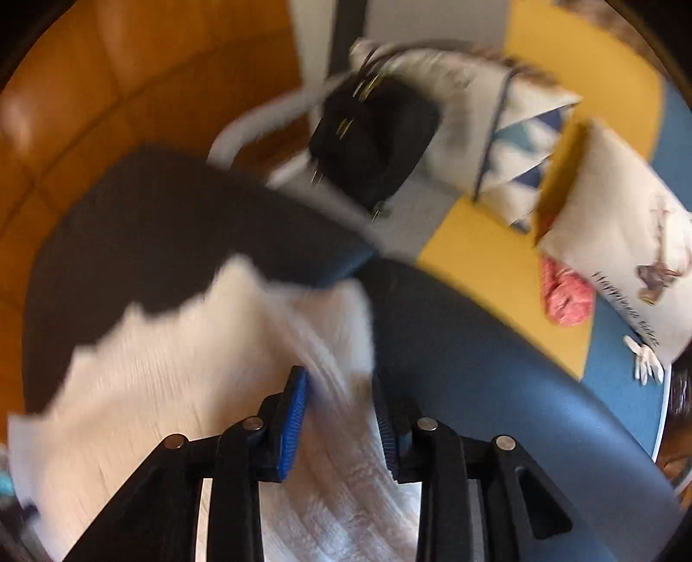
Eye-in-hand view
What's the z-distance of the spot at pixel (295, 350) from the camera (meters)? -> 0.120 meters
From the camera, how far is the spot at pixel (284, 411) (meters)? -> 0.082 meters
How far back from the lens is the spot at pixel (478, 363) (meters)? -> 0.110 meters
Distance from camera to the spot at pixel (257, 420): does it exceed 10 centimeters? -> nope
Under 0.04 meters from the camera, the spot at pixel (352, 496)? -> nope
